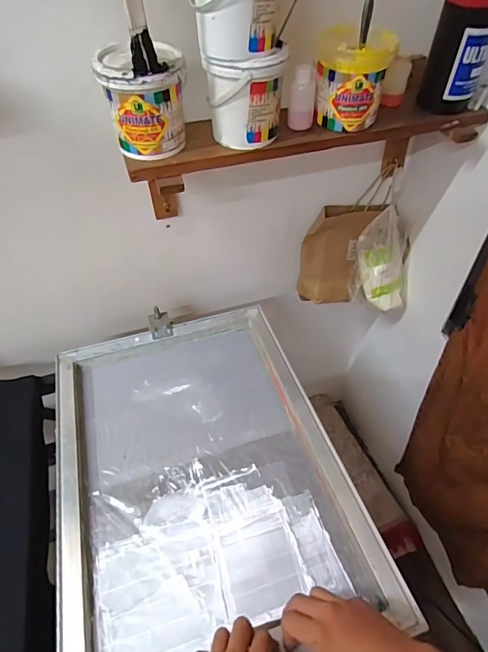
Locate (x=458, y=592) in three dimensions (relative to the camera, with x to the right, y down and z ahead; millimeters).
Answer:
(663, 823, 1288)

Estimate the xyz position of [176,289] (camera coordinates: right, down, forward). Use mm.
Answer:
(-170, -90, 1046)

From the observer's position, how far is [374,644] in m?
0.44

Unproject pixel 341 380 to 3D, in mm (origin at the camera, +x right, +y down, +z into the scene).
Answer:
(376, 210, 1611)

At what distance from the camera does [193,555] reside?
633 mm

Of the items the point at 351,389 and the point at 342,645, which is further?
the point at 351,389

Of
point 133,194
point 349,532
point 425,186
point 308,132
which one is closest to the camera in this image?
point 349,532

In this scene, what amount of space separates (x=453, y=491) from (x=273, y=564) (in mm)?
733

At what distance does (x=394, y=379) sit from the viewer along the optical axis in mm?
1338

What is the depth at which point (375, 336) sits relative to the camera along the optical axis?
1374 mm

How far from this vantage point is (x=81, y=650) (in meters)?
0.54

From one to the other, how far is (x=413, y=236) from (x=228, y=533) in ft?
2.67

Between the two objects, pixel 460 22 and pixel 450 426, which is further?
pixel 450 426

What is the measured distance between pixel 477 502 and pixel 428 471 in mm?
168

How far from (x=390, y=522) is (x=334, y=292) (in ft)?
2.79

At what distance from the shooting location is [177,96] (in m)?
0.61

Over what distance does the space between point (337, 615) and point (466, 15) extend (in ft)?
2.78

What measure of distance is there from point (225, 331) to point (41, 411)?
0.42 meters

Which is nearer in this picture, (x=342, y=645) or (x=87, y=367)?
(x=342, y=645)

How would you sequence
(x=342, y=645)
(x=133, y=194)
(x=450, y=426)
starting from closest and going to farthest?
(x=342, y=645), (x=133, y=194), (x=450, y=426)

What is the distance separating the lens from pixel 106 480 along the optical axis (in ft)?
2.36

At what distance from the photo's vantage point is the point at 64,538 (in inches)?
24.85

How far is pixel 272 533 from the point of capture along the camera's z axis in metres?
0.65
